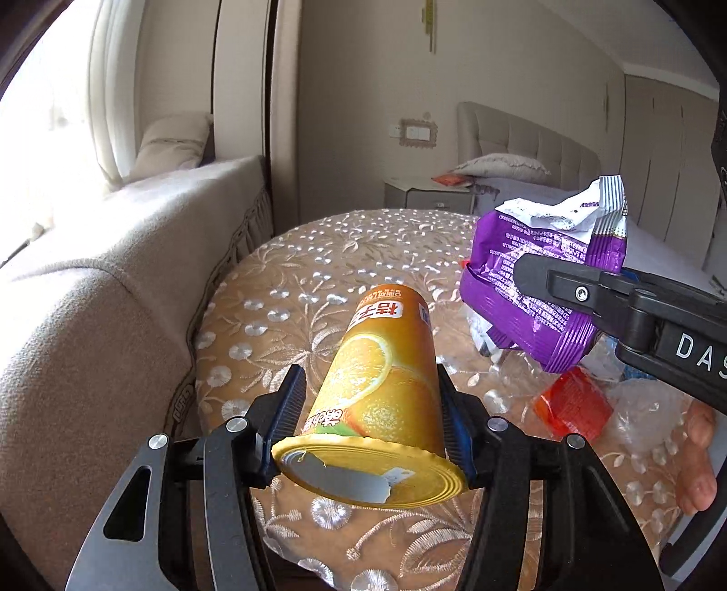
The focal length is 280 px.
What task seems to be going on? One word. Tidying
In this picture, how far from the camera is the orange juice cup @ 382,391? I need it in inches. 3.0 inches
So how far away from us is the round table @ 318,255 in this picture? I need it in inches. 16.4 inches
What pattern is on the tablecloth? It has a pale floral and leaf pattern on a tan background.
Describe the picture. In a bedroom, a black gripper holds an orange can with fruit pictures above a floral-covered table, while another gripper on the right holds a crumpled purple wrapper.
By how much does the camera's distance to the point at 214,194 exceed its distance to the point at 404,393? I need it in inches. 13.2 inches
